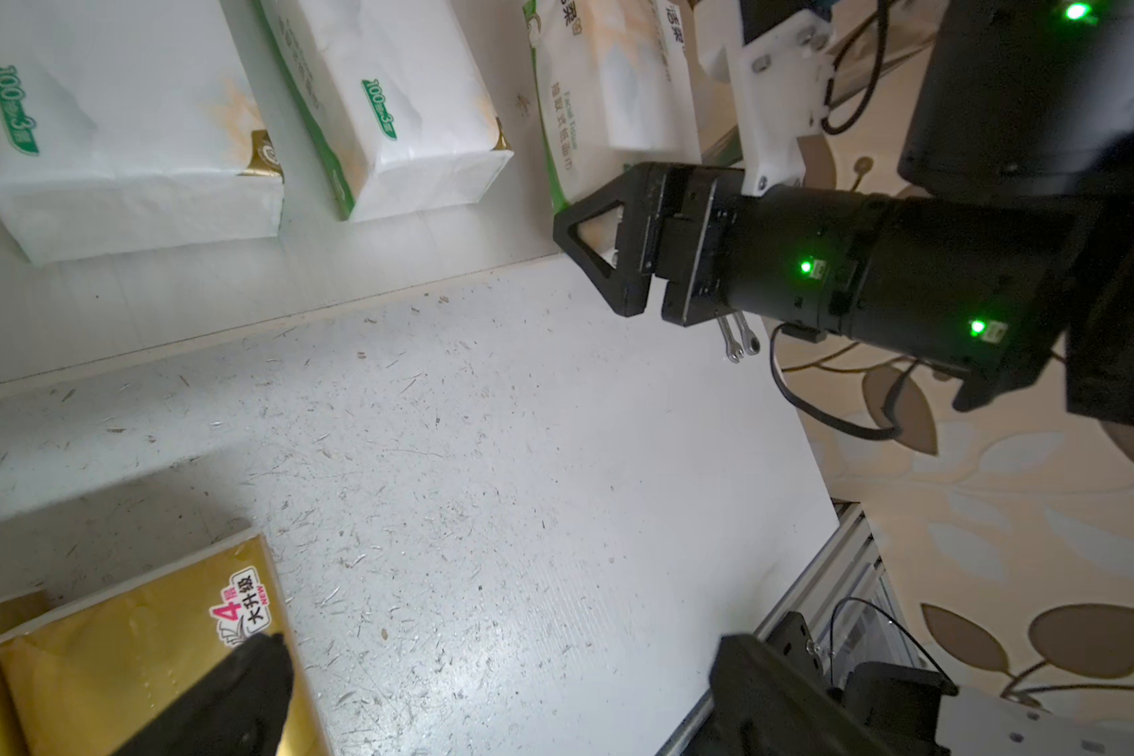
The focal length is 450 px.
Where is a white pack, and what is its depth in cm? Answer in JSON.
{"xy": [386, 82], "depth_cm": 20.5}
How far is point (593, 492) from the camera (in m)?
0.38
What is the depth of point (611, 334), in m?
0.42
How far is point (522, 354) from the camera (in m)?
0.37
